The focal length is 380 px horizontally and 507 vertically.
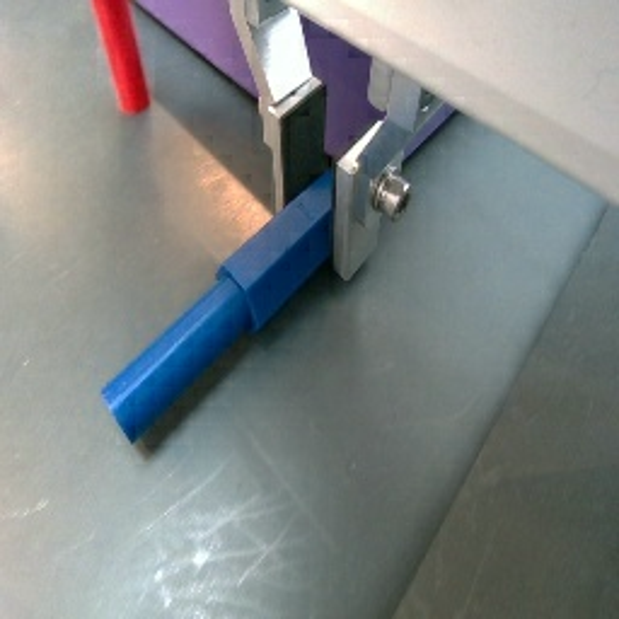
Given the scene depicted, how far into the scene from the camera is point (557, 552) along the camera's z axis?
3.11 inches

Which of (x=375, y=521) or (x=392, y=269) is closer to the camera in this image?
(x=375, y=521)

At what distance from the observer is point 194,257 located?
150mm

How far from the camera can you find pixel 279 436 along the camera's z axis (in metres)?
0.118

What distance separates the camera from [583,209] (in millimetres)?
173

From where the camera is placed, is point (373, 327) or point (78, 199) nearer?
point (373, 327)

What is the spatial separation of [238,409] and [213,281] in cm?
4.2

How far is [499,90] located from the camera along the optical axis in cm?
6.2

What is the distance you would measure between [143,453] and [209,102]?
143mm

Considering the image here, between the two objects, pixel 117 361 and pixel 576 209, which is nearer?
pixel 117 361

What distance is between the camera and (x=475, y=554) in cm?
8.8

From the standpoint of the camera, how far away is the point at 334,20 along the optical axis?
77 millimetres

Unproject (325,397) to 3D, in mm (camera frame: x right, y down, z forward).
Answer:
(7, 22, 125)

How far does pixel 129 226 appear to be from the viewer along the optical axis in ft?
0.514

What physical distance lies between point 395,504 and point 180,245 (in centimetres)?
10.8

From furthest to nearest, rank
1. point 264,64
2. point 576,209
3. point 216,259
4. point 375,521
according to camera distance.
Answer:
point 576,209
point 216,259
point 264,64
point 375,521

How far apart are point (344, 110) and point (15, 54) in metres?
0.196

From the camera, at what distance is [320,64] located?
0.154 metres

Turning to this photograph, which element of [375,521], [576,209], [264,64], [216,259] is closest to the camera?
[375,521]

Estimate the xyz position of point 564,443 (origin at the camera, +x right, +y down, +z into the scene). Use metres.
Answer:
(0.067, 0.026, 0.095)

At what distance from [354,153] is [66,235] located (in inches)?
4.67

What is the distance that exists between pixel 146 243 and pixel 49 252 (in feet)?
0.123

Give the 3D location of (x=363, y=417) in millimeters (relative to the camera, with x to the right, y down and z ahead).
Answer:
(20, 26, 122)
